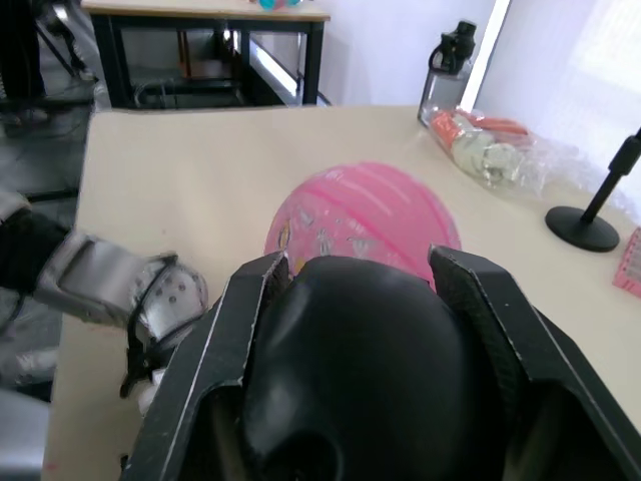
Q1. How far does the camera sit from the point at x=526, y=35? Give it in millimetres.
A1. Roughly 833 millimetres.

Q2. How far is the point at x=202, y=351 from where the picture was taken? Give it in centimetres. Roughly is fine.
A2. Roughly 6 centimetres from the viewpoint.

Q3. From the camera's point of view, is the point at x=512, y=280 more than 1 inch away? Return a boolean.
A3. True

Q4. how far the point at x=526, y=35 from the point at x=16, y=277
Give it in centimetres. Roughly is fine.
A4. Roughly 98 centimetres in a straight line.

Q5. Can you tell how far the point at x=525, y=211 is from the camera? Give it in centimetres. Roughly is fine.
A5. Estimated at 62 centimetres.

